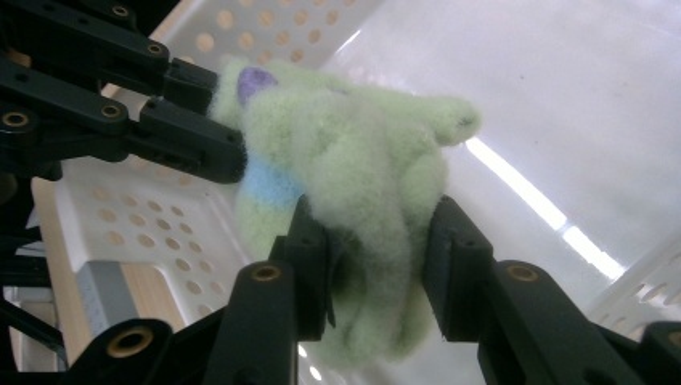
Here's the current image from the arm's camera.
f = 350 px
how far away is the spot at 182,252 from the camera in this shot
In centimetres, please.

18.7 centimetres.

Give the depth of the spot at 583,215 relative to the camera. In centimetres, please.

14.7 centimetres.

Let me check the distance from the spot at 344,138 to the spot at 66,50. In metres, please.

0.116 metres.

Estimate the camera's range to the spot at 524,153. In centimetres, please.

16.3 centimetres.

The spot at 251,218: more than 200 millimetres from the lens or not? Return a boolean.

False

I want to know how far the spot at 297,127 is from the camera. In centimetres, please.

8.6 centimetres.

